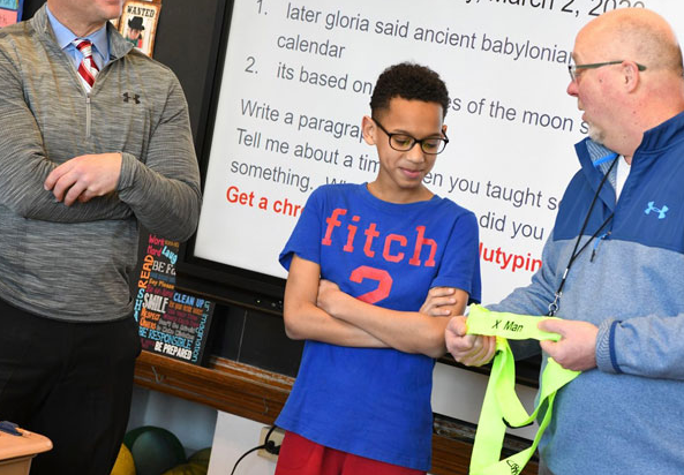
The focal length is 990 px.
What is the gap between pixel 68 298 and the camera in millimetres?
2306

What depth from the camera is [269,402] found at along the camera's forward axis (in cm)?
360

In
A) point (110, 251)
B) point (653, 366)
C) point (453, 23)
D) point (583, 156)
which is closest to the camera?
point (653, 366)

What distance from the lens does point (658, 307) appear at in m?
1.73

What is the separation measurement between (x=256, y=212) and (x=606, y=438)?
1.88m

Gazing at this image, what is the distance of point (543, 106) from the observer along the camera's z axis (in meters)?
3.00

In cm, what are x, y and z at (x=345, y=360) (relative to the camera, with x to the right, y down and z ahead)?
(1, 28, 225)

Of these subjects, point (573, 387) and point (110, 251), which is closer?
point (573, 387)

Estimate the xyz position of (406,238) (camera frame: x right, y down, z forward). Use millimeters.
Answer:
(147, 1, 2253)

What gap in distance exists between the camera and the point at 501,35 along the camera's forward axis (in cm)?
305

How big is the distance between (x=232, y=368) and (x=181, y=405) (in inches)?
14.5

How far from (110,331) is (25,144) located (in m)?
0.49

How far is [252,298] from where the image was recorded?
11.1 ft

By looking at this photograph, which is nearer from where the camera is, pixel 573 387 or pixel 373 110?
pixel 573 387

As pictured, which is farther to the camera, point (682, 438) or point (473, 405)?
point (473, 405)

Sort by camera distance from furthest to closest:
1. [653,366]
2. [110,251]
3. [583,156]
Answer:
[110,251] → [583,156] → [653,366]

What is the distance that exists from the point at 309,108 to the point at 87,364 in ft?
4.28

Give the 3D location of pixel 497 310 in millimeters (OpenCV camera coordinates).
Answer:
(325, 153, 2062)

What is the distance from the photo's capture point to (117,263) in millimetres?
2392

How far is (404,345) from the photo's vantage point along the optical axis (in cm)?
218

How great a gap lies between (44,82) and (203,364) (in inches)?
66.2

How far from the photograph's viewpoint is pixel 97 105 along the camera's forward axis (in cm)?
235

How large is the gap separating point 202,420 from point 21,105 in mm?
1992
